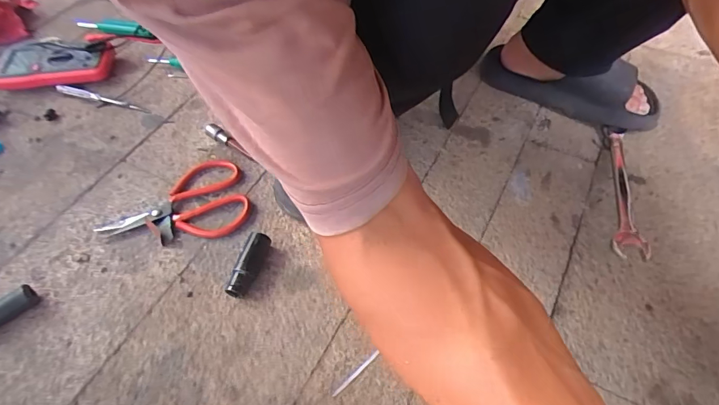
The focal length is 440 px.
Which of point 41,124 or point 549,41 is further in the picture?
point 41,124

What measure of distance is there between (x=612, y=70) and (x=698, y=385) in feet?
1.349

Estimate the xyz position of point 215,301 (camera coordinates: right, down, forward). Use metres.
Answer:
(-0.164, 0.113, 0.501)

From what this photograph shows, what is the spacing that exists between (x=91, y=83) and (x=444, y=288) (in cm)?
72.7

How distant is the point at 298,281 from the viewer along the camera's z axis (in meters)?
0.513

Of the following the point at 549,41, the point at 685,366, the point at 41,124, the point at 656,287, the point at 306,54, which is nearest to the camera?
the point at 306,54

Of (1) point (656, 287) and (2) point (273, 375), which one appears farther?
(1) point (656, 287)

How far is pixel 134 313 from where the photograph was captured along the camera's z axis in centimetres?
49.3

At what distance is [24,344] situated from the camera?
47.1 cm

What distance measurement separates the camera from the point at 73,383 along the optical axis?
450 millimetres

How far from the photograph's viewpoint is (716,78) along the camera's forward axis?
69.1 cm

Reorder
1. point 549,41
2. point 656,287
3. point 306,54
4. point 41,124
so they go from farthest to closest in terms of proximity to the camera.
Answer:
1. point 41,124
2. point 549,41
3. point 656,287
4. point 306,54

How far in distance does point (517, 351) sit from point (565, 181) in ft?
1.410

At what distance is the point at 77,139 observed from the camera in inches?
26.21

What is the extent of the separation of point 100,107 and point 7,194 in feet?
0.617

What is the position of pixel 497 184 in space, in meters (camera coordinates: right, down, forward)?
(0.183, -0.024, 0.587)

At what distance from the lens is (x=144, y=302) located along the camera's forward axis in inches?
19.80

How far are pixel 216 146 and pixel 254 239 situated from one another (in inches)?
7.63

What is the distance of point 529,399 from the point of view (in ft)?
0.678

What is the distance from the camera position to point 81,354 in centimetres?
46.7

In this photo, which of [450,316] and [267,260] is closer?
[450,316]

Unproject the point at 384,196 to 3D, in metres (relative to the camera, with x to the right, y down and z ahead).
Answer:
(0.014, -0.003, 0.243)

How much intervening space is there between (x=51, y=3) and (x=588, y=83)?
3.288ft
